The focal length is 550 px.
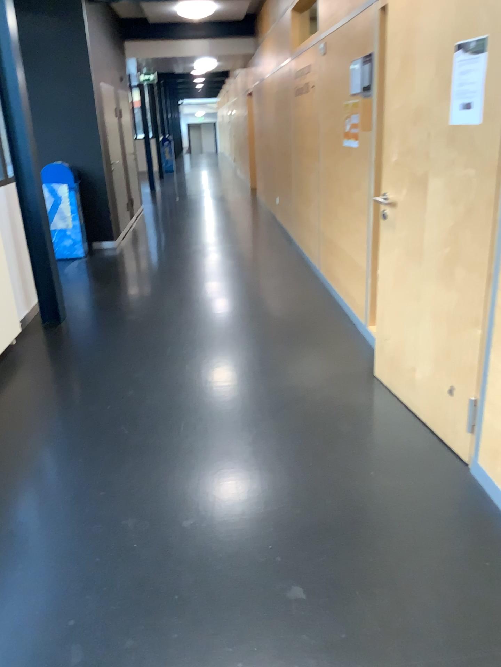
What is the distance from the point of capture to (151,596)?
180 centimetres

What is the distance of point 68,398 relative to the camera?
3.15 metres

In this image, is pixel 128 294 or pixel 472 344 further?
pixel 128 294

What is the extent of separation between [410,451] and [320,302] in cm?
234

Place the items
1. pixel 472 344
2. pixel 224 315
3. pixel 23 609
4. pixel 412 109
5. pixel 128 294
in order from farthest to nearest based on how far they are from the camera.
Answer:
1. pixel 128 294
2. pixel 224 315
3. pixel 412 109
4. pixel 472 344
5. pixel 23 609

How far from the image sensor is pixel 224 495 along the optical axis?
7.52 feet

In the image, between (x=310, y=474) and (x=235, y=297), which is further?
(x=235, y=297)

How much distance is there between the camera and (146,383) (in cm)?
330

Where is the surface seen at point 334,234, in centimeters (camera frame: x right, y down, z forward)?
(69, -75, 449)

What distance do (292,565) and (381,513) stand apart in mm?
437

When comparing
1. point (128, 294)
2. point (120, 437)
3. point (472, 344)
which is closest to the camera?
point (472, 344)

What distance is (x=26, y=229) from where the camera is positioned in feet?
14.3

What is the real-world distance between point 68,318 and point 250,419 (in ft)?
7.08

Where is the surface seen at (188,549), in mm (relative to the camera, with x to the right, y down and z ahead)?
(-223, 810, 2002)

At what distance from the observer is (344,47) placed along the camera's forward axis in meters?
3.90

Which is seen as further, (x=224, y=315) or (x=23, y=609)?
(x=224, y=315)

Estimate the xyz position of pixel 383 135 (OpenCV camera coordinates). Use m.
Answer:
(0.68, -0.97, 2.81)

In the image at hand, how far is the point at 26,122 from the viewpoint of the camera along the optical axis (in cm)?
403

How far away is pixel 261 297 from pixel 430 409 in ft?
7.80

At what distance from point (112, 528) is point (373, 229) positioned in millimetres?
1970

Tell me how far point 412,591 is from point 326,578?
276mm

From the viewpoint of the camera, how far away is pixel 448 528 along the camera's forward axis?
6.68 ft

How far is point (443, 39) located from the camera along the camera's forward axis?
7.25 ft
